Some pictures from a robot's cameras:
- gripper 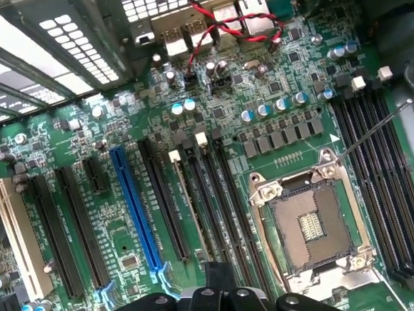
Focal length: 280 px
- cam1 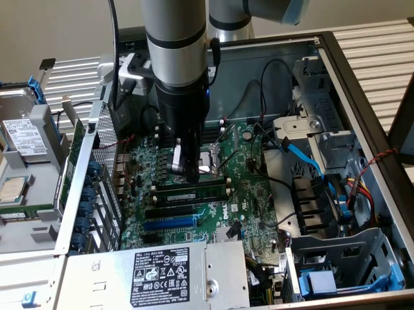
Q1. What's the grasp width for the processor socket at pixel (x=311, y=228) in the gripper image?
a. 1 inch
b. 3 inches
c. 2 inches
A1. b

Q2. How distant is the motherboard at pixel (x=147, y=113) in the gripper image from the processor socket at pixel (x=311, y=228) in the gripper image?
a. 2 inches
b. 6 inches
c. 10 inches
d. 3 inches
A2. b

